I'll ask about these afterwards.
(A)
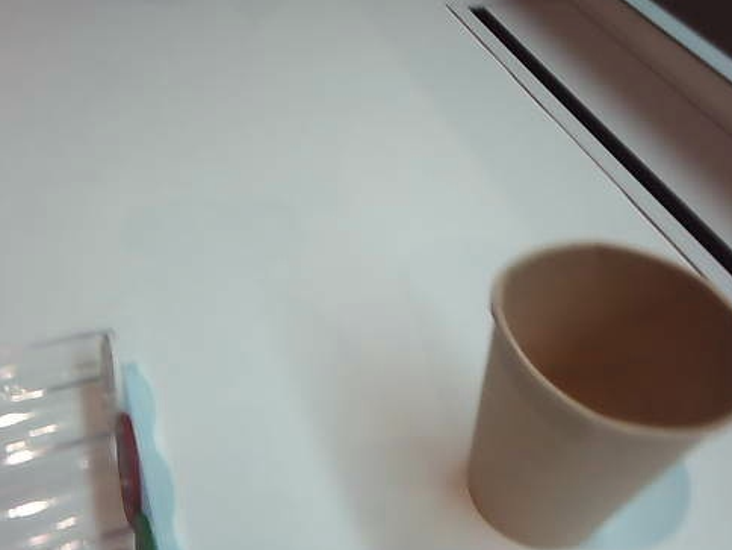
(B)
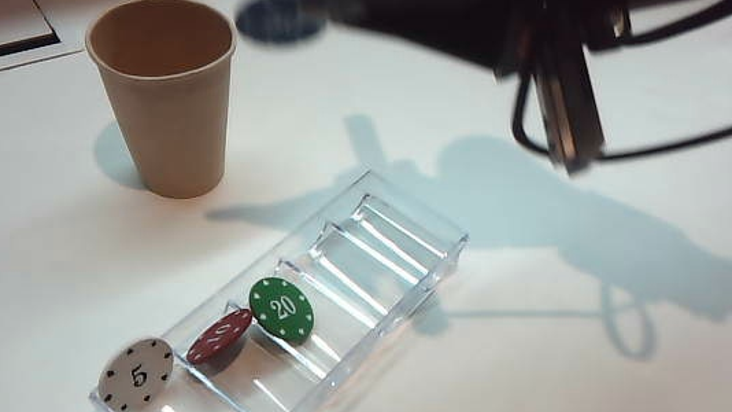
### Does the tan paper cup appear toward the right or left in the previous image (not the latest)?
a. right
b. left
a

